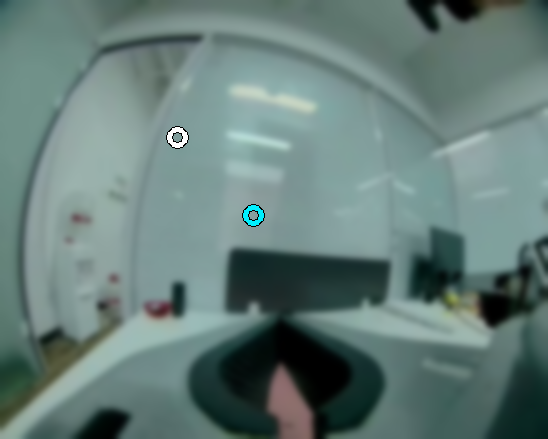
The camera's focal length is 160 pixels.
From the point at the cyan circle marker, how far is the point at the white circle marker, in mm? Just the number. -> 466
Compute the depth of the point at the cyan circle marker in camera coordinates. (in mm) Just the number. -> 621
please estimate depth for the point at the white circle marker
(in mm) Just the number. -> 593
